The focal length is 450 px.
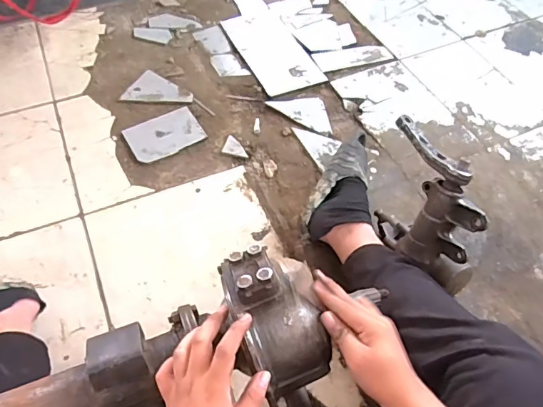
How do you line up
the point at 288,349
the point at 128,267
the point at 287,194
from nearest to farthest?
the point at 288,349
the point at 128,267
the point at 287,194

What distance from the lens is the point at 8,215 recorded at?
1.003 m

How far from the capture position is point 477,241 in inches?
39.82

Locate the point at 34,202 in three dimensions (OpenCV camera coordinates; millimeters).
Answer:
(-542, -1, 1027)

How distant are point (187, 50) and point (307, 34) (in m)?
0.366

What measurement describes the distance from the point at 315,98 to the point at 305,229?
1.479 ft

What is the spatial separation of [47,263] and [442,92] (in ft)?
3.610

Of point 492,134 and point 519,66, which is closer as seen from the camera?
point 492,134

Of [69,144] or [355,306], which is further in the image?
[69,144]

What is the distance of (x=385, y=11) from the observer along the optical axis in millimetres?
1458

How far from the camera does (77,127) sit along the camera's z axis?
1.147 metres

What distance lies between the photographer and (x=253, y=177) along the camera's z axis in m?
1.097

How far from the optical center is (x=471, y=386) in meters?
0.573

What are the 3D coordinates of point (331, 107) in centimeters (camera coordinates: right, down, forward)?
(16.6, -26.6, 124.8)

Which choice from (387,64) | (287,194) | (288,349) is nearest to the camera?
(288,349)

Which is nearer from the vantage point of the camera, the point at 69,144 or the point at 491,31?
the point at 69,144

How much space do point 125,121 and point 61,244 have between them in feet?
1.203

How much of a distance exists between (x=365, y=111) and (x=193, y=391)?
95.0 centimetres

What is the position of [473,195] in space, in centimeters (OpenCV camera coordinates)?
(49.0, -1.9, 109.8)

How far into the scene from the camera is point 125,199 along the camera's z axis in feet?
3.454

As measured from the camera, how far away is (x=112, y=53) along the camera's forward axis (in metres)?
1.285

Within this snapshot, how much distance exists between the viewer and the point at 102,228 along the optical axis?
3.308 feet

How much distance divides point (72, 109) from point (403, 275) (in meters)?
0.921
